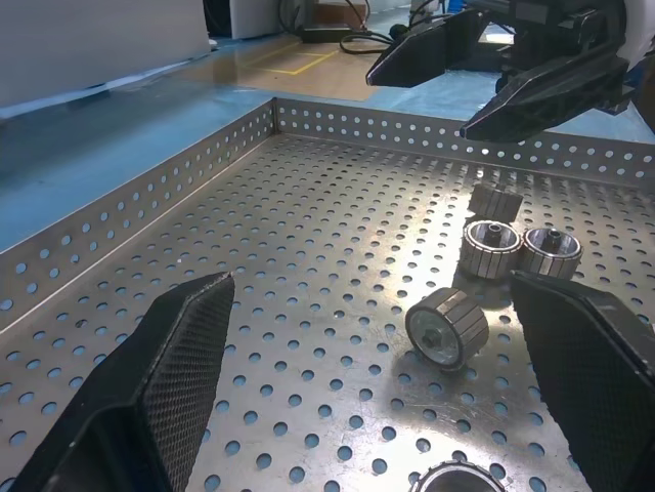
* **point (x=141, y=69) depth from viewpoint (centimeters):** 64
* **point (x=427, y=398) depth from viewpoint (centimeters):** 19
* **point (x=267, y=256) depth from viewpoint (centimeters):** 28
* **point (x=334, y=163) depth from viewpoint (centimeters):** 40
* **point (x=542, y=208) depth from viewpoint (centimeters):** 33
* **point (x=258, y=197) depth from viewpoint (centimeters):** 34
